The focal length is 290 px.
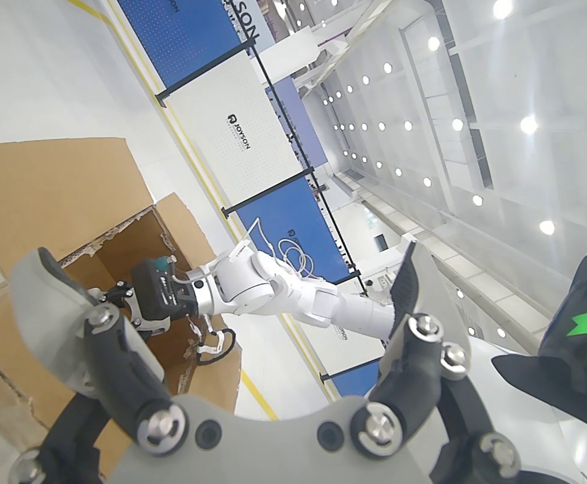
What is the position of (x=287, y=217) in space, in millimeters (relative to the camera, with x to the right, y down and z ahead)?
(-75, -287, 3331)

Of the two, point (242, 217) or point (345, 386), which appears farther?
point (345, 386)

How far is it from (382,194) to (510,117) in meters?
3.892

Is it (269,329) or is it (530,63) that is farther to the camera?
(530,63)

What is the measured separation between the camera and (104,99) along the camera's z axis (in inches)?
73.18

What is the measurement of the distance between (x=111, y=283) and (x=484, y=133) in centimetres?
652.3

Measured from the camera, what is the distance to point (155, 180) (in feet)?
6.998

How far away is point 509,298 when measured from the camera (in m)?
5.891

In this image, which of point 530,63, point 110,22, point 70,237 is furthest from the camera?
point 530,63

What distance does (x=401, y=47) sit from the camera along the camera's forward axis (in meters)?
6.006

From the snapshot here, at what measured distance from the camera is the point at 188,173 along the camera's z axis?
2.844 m

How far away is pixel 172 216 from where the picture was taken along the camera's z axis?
21.36 inches

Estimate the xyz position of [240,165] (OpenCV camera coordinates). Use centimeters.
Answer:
(-57.7, -83.8, 307.6)

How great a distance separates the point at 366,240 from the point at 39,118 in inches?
295.54

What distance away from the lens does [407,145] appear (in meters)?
7.435

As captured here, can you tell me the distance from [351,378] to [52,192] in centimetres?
450.4

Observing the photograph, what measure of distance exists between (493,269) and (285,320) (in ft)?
17.047

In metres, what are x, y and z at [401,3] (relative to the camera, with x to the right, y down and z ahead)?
(2.186, -4.793, 5.552)

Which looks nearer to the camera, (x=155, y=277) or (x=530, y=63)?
(x=155, y=277)

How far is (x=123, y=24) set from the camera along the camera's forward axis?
2.480 meters

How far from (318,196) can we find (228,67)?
1.634 meters

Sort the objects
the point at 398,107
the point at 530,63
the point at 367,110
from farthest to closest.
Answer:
the point at 367,110 → the point at 398,107 → the point at 530,63

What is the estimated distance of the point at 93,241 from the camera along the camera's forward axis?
320mm
